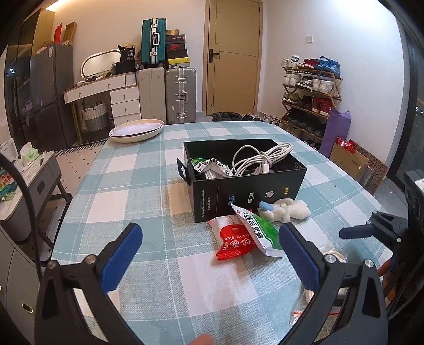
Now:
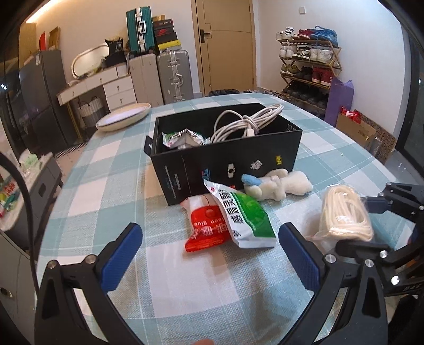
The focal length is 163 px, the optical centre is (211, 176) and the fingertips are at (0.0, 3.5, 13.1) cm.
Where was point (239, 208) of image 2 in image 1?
[259, 227]
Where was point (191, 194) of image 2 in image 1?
[217, 215]
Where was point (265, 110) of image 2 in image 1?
[277, 147]
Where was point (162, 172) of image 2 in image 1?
[198, 195]
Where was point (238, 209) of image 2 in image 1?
[259, 228]
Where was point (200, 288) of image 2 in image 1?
[227, 289]
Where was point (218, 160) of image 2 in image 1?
[241, 189]
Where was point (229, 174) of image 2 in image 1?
[249, 200]
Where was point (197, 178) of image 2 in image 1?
[222, 201]
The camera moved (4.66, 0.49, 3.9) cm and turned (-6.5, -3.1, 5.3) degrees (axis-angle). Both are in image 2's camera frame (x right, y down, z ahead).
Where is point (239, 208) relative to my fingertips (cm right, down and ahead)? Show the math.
Match in image 1: (259, 227)
Lens distortion: too large to triangulate
Depth by eye ≈ 14.5 cm
Right of the camera = (x - centre x) * depth / focal length = (239 - 211) * 14.5 / 163 = 2.5 cm
Down from the camera = (y - centre y) * depth / focal length = (208 - 176) * 14.5 / 163 = 2.8 cm
Offset = (right, down, depth) - fingertips = (2.5, 2.8, 14.5) - (0.0, 3.5, 13.1) = (2.5, -0.7, 1.4) cm
Is that point where the fingertips would close? no
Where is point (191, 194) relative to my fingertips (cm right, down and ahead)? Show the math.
Match in image 1: (217, 215)
Lens distortion: small
Corrected for the turn = (217, 215) rotated by (6.5, 3.1, -5.3) degrees = (228, 195)
Shift in x = 228 - 191 = 37 px
Pixels from centre = 228 - 211 = 17 px
Depth = (focal length * move right - pixels from centre * move ahead) / shift = (163 * 4.66 - 17 * 3.9) / 37 = (759.58 - 66.3) / 37 = 693.28 / 37 = 18.7 cm
Right of the camera = (x - centre x) * depth / focal length = (191 - 211) * 18.7 / 163 = -2.3 cm
Down from the camera = (y - centre y) * depth / focal length = (194 - 176) * 18.7 / 163 = 2.1 cm
Offset = (right, down, depth) - fingertips = (-2.3, 2.1, 18.7) - (0.0, 3.5, 13.1) = (-2.3, -1.4, 5.6) cm
Is that point where the fingertips would close? no
